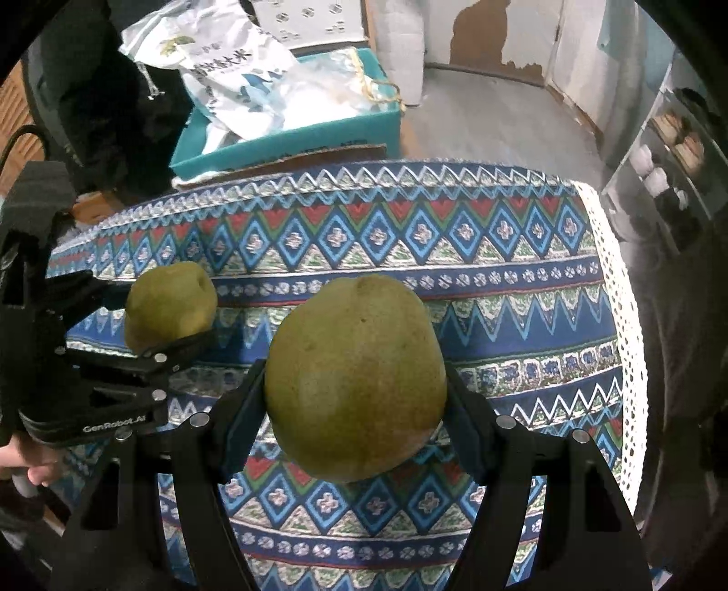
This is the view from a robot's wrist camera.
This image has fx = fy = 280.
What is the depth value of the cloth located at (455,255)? 0.215 m from the camera.
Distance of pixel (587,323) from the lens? 0.167 m.
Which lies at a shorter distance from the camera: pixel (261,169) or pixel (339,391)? Pretty sure it's pixel (339,391).
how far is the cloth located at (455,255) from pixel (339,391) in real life I'd say 0.170 m.
